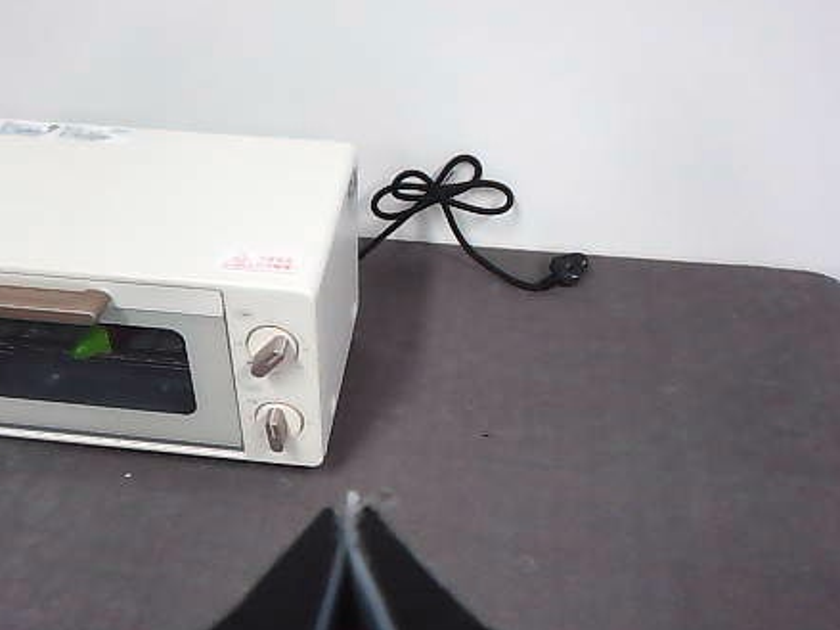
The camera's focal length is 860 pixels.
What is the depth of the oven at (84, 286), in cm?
71.2
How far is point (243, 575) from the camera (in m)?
0.64
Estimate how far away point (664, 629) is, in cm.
61.5
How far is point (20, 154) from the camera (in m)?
0.70
